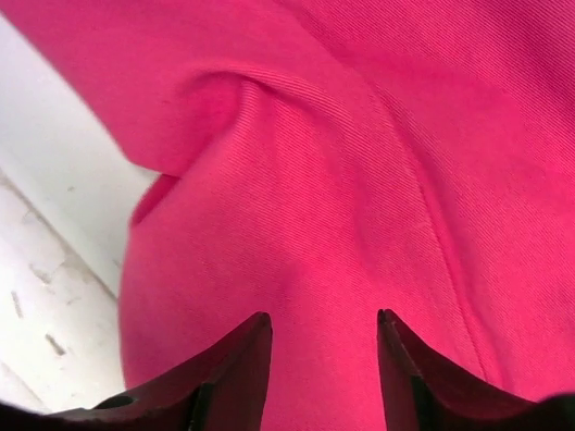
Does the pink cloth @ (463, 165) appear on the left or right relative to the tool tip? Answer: right
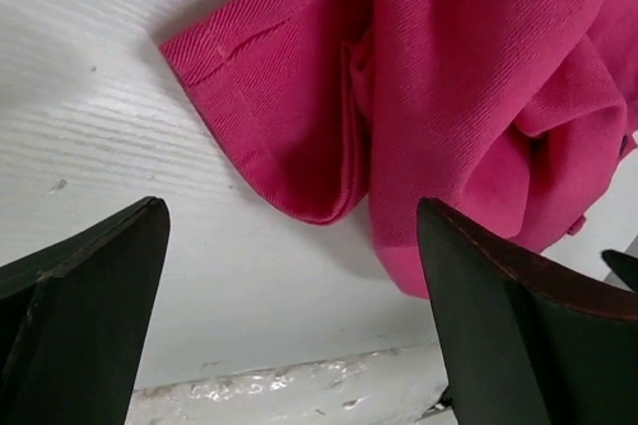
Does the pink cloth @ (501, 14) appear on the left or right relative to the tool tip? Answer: right
